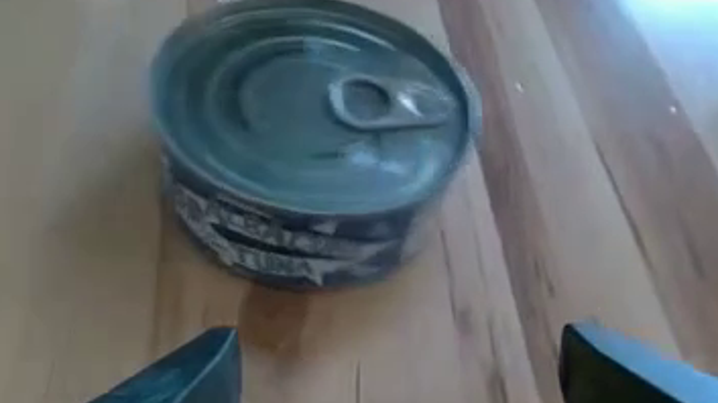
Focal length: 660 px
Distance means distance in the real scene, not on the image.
<question>Can you estimate how far the spot at [660, 367] is from the spot at [297, 176]? Round it. Use a full sentence.</question>
<answer>As the crow flies, the spot at [297, 176] to the spot at [660, 367] is 9cm.</answer>
<question>Are the camera and the spot at [212, 338] more than 20cm apart? Yes or no?</question>
<answer>No</answer>
<question>Next, the distance between the spot at [110, 326] and the spot at [706, 302]. Round it. Use a full sentence.</question>
<answer>In the real scene, the spot at [110, 326] and the spot at [706, 302] are separated by 16cm, point to point.</answer>
<question>Find the distance between the spot at [706, 302] and the camera. Round it. Use a full sentence.</question>
<answer>The distance from the camera to the spot at [706, 302] is 19cm.</answer>
